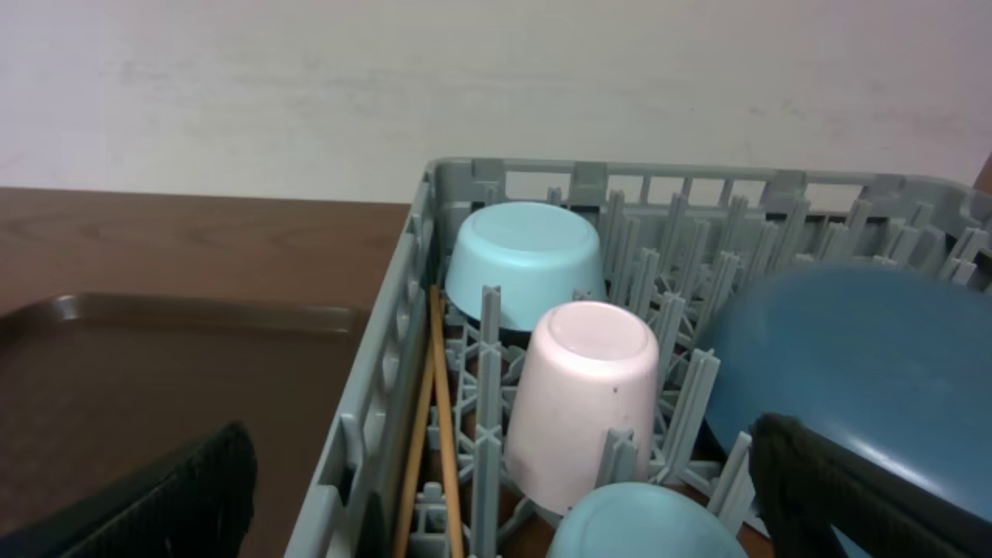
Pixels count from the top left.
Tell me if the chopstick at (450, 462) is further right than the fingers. No.
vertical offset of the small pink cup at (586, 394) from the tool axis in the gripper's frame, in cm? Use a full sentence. For the arm to point straight at the small pink cup at (586, 394), its up/down shift in the gripper's own frame is 6.0 cm down.
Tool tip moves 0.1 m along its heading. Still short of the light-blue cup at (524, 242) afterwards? Yes.
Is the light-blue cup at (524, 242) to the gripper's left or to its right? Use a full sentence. Measured against the claw, the light-blue cup at (524, 242) lies right.
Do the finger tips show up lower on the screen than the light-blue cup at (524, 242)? Yes.
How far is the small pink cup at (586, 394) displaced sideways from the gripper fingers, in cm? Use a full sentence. The TCP must translate sideways to align with the small pink cup at (586, 394), by 3.9 cm right.
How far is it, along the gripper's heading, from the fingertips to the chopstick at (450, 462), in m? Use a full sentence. In the gripper's forward direction, the gap from the tips to the chopstick at (450, 462) measures 0.129 m.
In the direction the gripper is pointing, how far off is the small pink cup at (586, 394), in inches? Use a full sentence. The gripper's remaining advance to be level with the small pink cup at (586, 394) is 3.9 in.
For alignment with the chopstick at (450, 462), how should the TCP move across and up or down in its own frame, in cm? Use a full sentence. In the gripper's frame, pointing the fingers straight at the chopstick at (450, 462) calls for a shift of 2.3 cm left and 12.9 cm down.
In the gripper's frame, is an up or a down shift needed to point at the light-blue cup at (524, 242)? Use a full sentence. To aim directly at the light-blue cup at (524, 242), the end effector must shift, in its own frame, down.
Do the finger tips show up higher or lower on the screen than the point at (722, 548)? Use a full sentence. The finger tips are higher in the camera image.
